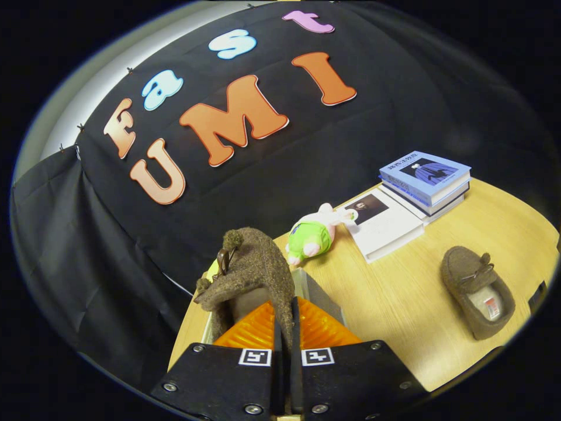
Q1. From where the camera sits, does the brown felt moccasin at pixel (x=253, y=272) lie nearer than the open white book at pixel (x=384, y=225)?
A1. yep

Q2. What's the z-distance of the wooden table at pixel (x=405, y=304) from the camera (millimetres)?
A2. 251

Q3. I want the one farther from the camera, the spot at pixel (x=232, y=138) or the storage box at pixel (x=317, y=292).
A3. spot at pixel (x=232, y=138)

Q4. need distance the open white book at pixel (x=384, y=225) to the storage box at pixel (x=317, y=292)
In millimetres, please.
A4. 282

Q5. what depth is the spot at pixel (x=166, y=109) at
In millimetres, please.
A5. 595

Q6. Tell me the distance from the viewpoint to the spot at pixel (x=256, y=154). In millimetres, please.
A6. 696

